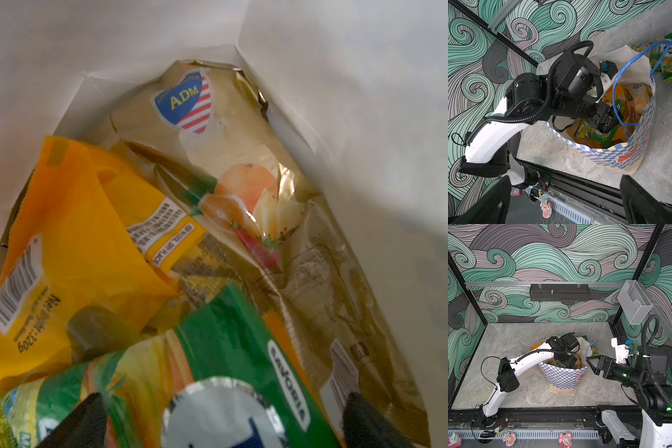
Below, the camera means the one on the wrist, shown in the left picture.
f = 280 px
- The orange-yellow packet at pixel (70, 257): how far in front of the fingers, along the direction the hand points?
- 3.2 cm
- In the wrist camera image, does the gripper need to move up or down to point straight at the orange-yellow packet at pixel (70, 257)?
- up
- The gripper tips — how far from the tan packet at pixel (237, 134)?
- 11.7 cm
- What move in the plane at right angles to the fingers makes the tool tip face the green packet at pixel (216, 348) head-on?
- 0.0 cm left and 3.3 cm up
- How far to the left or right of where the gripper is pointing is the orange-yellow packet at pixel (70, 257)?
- 5.6 cm left
